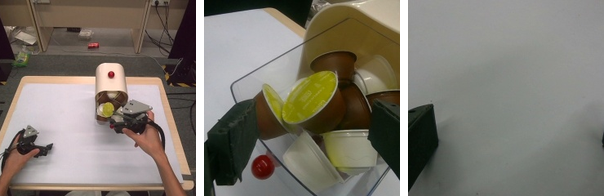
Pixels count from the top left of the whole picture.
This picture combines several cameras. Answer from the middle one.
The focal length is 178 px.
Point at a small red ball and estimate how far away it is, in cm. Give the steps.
Location: (262, 167)
Edge pixels: (263, 155), (263, 179)
Size in the image = 179 - 155 = 24 px
Real size ≈ 1.7 cm
Depth = focal length × real size / size in the image = 178 × 1.7 / 24 = 12.6 cm
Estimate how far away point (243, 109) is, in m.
0.083
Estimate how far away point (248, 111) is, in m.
0.082
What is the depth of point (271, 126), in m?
0.139
